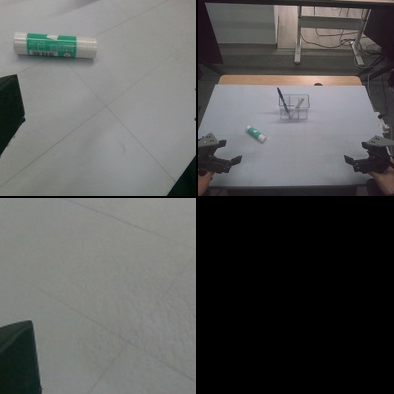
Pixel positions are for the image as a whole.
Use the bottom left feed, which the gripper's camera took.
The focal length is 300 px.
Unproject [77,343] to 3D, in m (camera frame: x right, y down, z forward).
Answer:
(-0.013, 0.032, 0.212)

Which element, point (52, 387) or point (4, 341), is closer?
point (4, 341)

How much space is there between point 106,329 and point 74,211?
0.442ft

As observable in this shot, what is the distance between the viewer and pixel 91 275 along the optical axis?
0.798ft

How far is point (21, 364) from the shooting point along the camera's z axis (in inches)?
3.40

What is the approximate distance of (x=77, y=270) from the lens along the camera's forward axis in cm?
25.0

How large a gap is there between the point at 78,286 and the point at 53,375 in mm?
71

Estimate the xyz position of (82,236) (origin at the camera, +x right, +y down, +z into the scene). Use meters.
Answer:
(-0.012, -0.051, 0.272)

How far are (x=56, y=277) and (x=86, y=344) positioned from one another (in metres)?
0.068

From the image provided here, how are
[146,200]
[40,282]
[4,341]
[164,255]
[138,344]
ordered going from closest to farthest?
1. [4,341]
2. [138,344]
3. [164,255]
4. [40,282]
5. [146,200]

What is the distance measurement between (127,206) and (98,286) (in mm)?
89

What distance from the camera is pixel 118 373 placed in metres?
0.189

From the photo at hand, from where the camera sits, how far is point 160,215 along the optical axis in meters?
0.261

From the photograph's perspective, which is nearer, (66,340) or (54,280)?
(66,340)

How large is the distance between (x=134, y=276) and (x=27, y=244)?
108mm

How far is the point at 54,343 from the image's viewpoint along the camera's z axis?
21.7cm

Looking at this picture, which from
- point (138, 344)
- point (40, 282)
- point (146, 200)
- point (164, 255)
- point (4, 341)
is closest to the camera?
point (4, 341)

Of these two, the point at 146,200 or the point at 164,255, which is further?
the point at 146,200

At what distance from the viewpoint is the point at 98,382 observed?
190 mm

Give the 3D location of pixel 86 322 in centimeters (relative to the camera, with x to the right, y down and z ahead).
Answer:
(-0.7, 1.9, 21.9)

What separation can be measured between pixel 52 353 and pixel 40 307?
41mm

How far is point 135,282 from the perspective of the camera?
22.7 cm

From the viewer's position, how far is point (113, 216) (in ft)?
0.905
